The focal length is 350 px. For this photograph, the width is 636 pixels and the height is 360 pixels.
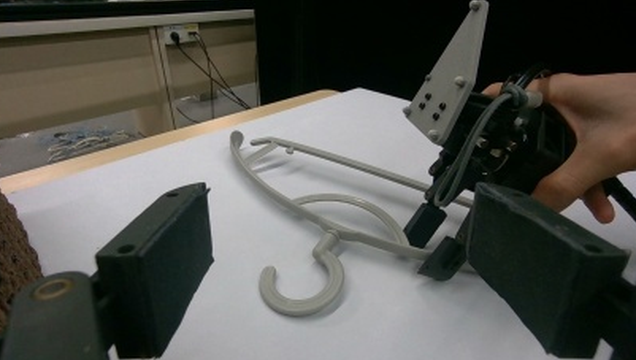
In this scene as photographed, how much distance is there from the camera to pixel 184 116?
2.05m

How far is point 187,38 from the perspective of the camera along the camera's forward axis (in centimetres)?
154.3

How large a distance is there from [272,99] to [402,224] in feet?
4.43

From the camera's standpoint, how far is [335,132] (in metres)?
0.52

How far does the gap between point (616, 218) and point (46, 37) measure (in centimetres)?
166.7

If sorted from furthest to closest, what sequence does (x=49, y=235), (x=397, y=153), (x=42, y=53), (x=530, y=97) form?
1. (x=42, y=53)
2. (x=397, y=153)
3. (x=49, y=235)
4. (x=530, y=97)

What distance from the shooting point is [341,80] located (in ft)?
4.51

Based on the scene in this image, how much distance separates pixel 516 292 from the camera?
8.3 centimetres

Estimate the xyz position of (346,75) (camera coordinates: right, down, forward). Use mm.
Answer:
(111, -409, 1344)

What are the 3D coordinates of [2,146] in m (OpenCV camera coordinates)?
(-1.786, -0.188, 1.899)

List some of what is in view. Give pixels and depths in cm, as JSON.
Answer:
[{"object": "hook", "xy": [311, 306], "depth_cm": 24.4}]

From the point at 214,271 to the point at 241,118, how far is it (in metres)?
0.40

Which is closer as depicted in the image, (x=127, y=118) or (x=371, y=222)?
(x=371, y=222)

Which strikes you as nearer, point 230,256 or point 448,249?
point 448,249

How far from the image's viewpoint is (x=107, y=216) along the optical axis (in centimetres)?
33.4

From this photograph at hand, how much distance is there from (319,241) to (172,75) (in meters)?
1.56

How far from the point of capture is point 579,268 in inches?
2.59

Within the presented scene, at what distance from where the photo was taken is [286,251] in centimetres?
30.0
